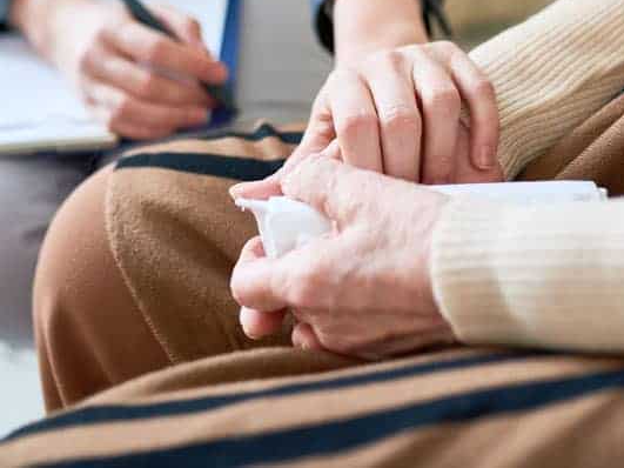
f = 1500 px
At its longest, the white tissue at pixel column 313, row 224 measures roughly six inches.
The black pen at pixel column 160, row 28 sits forty-two inches from the camera.
